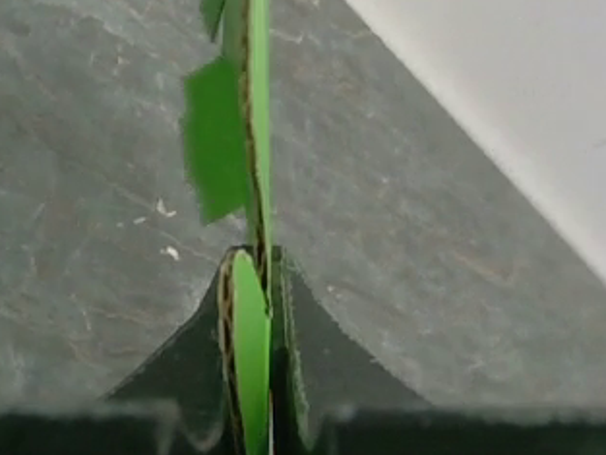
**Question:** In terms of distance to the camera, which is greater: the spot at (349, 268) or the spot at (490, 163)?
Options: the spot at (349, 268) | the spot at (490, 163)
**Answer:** the spot at (490, 163)

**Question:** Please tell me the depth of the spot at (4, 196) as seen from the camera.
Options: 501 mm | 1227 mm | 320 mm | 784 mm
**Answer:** 320 mm

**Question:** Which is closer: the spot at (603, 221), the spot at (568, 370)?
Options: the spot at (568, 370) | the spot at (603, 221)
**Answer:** the spot at (568, 370)

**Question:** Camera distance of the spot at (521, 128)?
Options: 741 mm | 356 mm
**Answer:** 741 mm

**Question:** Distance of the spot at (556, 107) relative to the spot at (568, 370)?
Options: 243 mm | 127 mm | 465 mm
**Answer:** 243 mm

